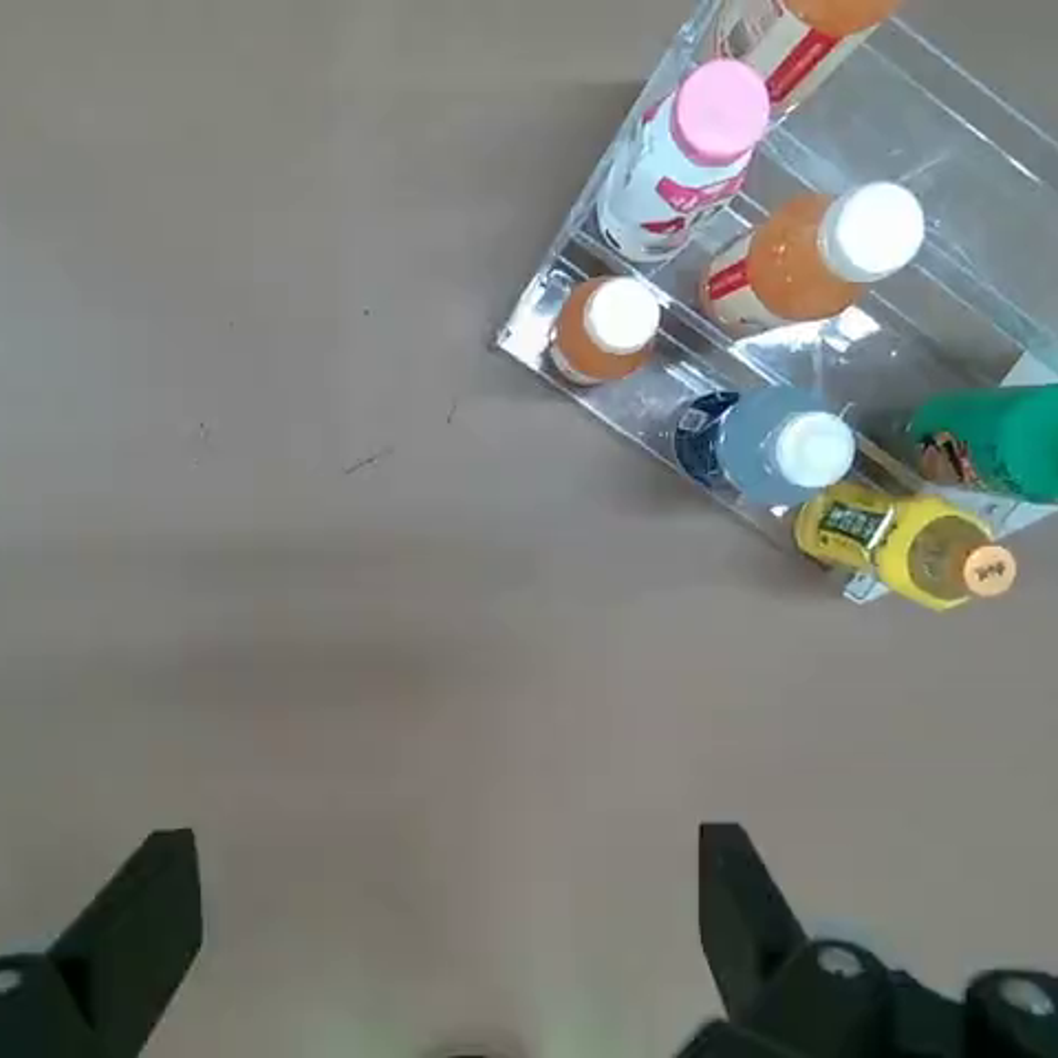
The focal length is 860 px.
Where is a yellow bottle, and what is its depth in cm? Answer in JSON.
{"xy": [933, 552], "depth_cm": 48.7}
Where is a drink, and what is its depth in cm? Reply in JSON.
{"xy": [812, 258], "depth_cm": 38.7}
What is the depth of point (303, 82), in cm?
62.7
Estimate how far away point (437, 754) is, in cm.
69.6
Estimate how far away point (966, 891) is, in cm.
71.2
